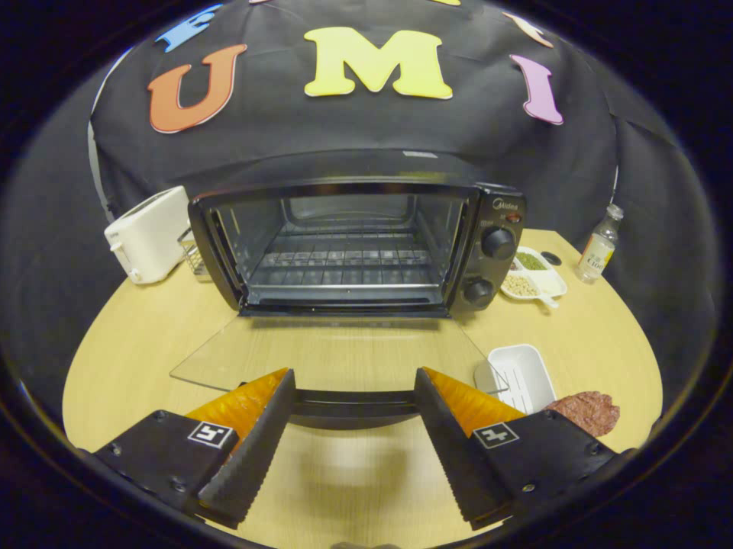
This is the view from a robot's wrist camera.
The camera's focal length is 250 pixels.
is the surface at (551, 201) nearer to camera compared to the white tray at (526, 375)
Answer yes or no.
No
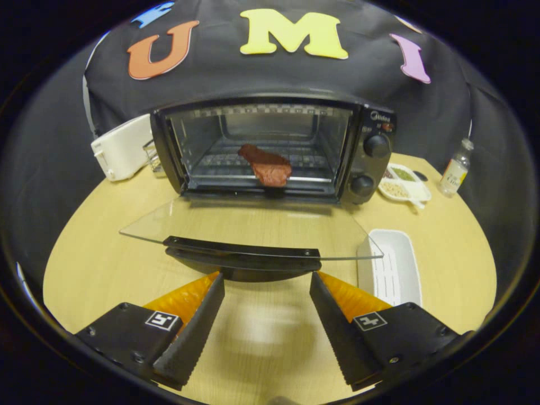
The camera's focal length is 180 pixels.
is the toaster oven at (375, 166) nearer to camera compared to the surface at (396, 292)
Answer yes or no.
No
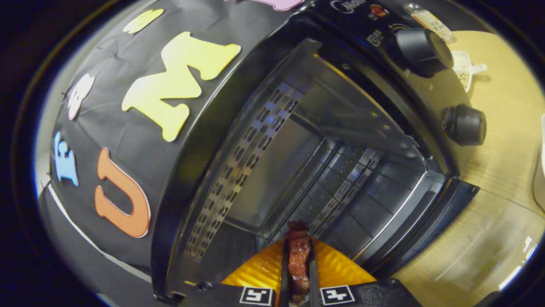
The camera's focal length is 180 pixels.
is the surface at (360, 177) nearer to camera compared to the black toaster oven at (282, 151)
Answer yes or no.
Yes
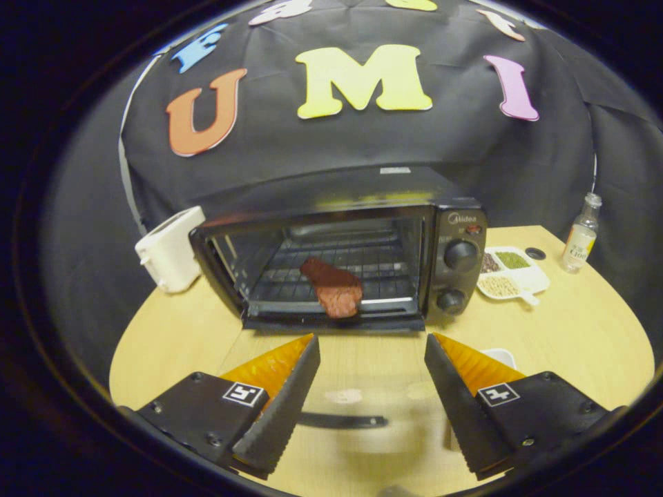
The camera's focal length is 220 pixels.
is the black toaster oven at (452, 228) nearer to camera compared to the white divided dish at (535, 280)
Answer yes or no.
Yes
